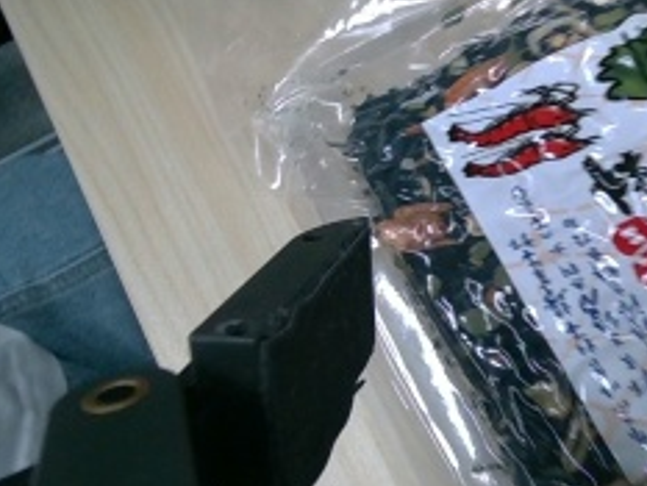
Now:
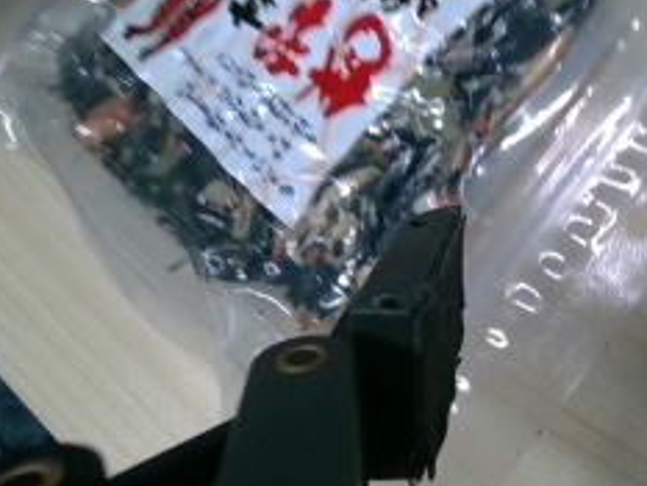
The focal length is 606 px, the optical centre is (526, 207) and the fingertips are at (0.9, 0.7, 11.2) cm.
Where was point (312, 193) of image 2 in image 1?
out of view
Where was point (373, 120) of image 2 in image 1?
out of view
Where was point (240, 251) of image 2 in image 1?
out of view
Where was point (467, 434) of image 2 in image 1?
out of view
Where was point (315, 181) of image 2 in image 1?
out of view
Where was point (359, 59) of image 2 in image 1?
out of view
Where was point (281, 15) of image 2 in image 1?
out of view
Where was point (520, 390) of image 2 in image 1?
out of view
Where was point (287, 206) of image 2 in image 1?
[634, 456]
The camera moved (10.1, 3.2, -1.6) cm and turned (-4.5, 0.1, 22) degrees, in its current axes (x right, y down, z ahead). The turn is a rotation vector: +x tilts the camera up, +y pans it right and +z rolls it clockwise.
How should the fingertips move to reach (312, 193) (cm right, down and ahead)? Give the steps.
Same point in image 1: out of view, so can't triangulate
Depth ≈ 15.0 cm
Right of the camera = (x − centre x) × depth ÷ focal length = (312 − 526) × 15.0 ÷ 606 = -5.3 cm
Down from the camera = (y − centre y) × depth ÷ focal length = (193 − 207) × 15.0 ÷ 606 = -0.3 cm
Offset = (right, down, depth) − fingertips = (-5.3, -0.3, 15.0) − (0.9, 0.7, 11.2) = (-6.2, -1.0, 3.8) cm
Would closing now pinch that exact spot? no
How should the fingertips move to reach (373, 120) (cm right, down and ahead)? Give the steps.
Same point in image 1: out of view, so can't triangulate
Depth ≈ 15.2 cm
Right of the camera = (x − centre x) × depth ÷ focal length = (373 − 526) × 15.2 ÷ 606 = -3.8 cm
Down from the camera = (y − centre y) × depth ÷ focal length = (120 − 207) × 15.2 ÷ 606 = -2.2 cm
Offset = (right, down, depth) − fingertips = (-3.8, -2.2, 15.2) − (0.9, 0.7, 11.2) = (-4.7, -2.9, 4.0) cm
Would closing now pinch that exact spot? no
